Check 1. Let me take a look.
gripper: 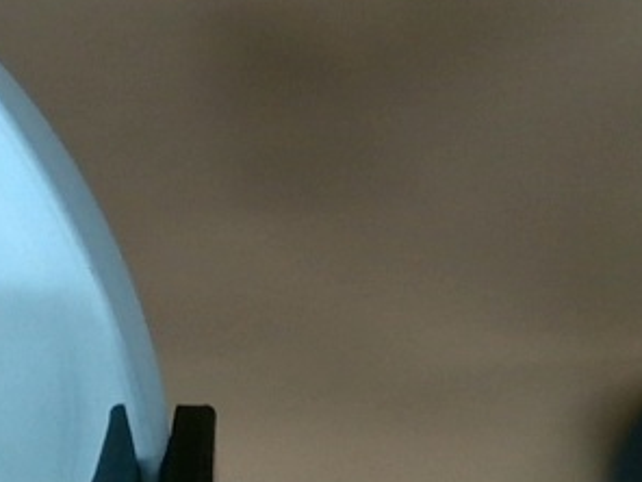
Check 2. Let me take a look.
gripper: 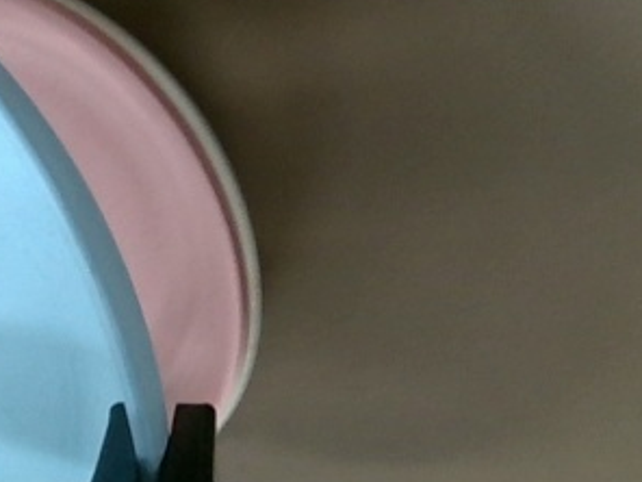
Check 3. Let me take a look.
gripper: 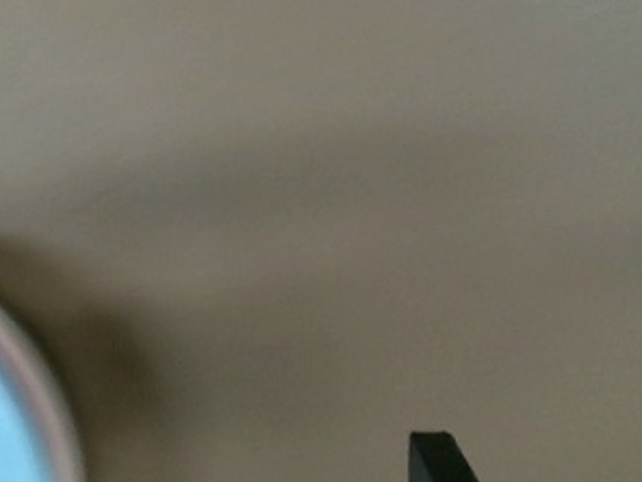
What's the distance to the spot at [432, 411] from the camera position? 334 millimetres
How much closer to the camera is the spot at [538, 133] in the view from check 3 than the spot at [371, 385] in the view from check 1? 84 millimetres
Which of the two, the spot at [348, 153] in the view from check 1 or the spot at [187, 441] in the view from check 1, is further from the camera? the spot at [348, 153] in the view from check 1
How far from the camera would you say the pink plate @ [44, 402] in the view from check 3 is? 327 millimetres
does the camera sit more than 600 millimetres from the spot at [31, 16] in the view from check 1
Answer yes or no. no
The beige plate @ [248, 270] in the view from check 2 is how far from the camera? 248 millimetres
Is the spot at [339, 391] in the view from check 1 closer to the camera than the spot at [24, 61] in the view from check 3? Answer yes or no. no
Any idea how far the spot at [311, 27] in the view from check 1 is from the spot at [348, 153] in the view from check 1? 53 millimetres
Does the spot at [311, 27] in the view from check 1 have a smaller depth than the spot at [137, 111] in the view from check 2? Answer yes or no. no
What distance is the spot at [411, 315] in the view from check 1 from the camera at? 368 millimetres
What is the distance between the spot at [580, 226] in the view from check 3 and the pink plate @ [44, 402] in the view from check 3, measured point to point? 211 millimetres
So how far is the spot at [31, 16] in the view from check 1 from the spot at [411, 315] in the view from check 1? 205 millimetres
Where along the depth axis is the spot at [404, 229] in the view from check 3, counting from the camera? 321 millimetres
